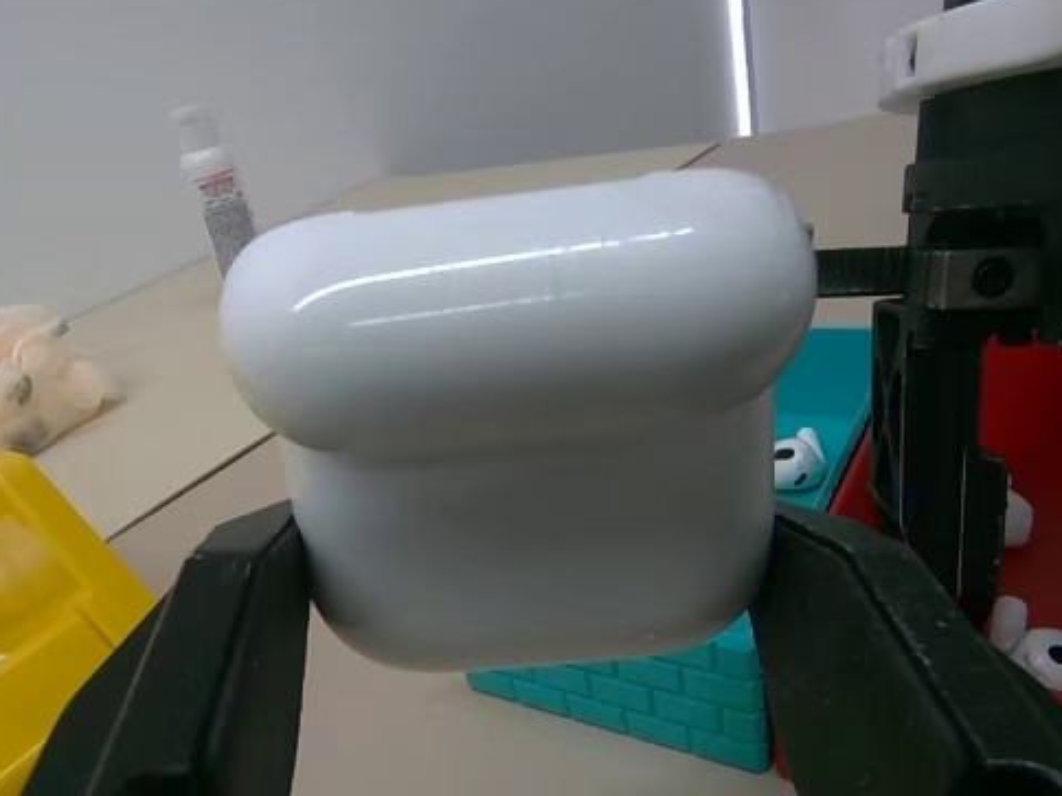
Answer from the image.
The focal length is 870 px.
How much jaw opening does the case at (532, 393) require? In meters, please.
0.047 m

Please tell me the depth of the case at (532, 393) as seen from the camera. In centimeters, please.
7.0 cm

